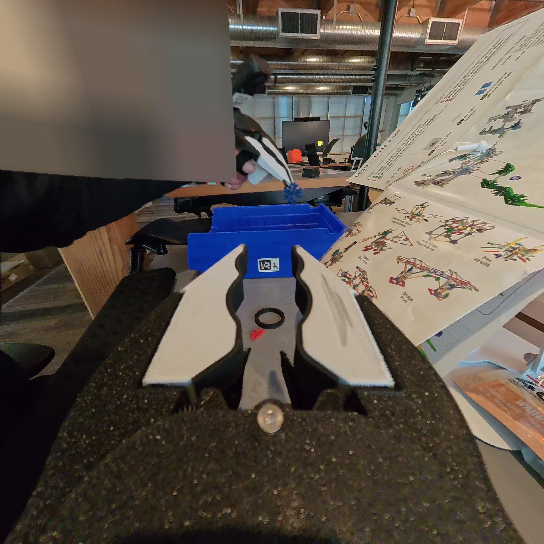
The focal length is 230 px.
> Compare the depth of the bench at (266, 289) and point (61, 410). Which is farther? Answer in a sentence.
It would be the bench at (266, 289).
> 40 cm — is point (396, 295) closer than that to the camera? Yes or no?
Yes
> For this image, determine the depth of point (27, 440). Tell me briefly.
About 19.0 cm from the camera.
